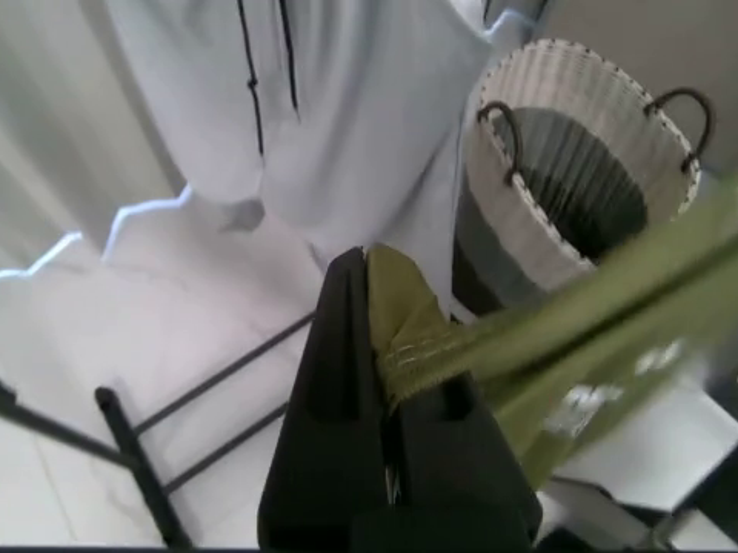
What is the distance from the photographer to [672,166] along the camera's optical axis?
0.869 metres

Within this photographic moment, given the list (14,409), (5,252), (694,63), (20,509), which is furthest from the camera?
(694,63)

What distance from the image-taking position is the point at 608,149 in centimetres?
103.1

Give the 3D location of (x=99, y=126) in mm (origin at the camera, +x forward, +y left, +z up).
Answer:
(1049, 598, 333)

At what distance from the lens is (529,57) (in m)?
0.997

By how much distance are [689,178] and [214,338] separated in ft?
3.109

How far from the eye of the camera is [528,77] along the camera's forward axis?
103.9 centimetres

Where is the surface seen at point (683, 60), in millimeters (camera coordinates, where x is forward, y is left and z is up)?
(1343, -801, 555)

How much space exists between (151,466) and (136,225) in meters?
0.626

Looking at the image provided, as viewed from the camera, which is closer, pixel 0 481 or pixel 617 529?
pixel 617 529

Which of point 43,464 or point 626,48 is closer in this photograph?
point 43,464

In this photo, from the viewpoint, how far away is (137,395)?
1.036 m

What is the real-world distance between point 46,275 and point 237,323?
1.683ft

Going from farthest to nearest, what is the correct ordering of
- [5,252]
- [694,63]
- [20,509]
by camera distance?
[694,63] > [5,252] > [20,509]

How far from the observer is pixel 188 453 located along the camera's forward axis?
98.4 centimetres

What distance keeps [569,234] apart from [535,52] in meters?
0.422

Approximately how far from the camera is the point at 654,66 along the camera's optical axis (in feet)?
4.601

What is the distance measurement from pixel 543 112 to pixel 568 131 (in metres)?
0.065

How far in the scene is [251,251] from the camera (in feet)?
4.061

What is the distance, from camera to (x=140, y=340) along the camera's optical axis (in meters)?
1.100

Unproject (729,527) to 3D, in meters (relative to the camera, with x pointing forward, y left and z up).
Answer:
(0.533, -0.362, -0.254)

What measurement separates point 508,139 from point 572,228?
25.5 cm

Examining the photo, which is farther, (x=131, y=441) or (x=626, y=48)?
(x=626, y=48)
